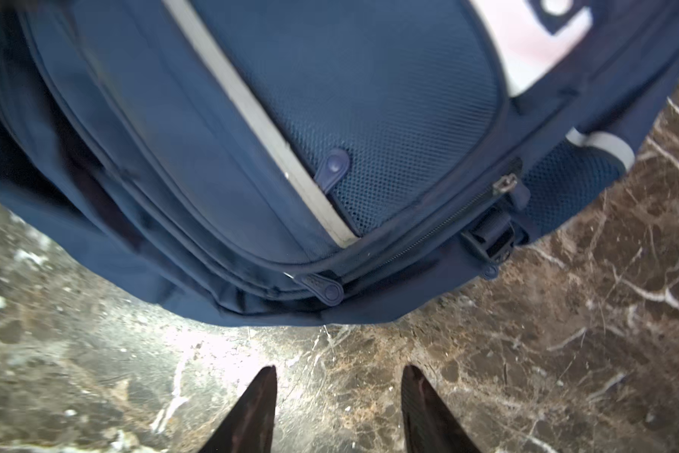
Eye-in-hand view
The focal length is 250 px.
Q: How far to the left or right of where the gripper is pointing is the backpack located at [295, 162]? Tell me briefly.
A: Best guess: 21 mm to the left.
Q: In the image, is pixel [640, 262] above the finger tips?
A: Yes.
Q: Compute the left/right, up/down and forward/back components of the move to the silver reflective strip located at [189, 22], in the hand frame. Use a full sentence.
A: Head 70 mm to the left, 117 mm up and 84 mm forward.
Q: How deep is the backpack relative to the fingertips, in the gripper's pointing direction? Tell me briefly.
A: Looks like 63 mm.
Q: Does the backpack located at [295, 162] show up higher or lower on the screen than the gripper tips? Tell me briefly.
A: The backpack located at [295, 162] is higher in the camera image.
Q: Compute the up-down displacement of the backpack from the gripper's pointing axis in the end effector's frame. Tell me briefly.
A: It's 61 mm up.
